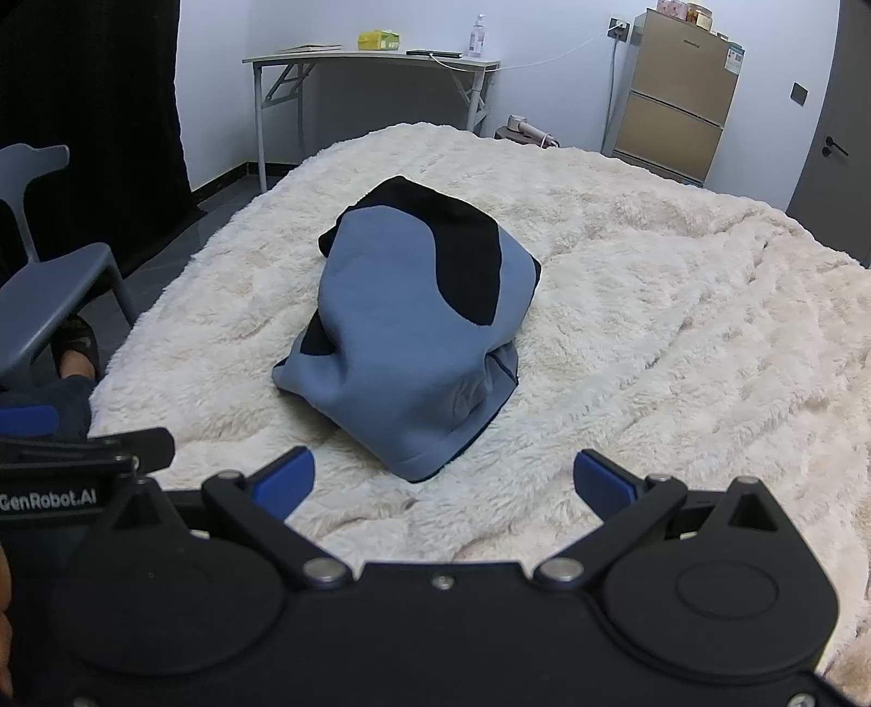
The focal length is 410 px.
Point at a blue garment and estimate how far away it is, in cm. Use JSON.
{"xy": [406, 354], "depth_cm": 30.4}
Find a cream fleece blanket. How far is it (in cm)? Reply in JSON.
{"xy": [694, 340], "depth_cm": 44.4}
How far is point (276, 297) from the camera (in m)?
0.437
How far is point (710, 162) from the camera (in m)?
1.100
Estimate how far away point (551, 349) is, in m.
0.425
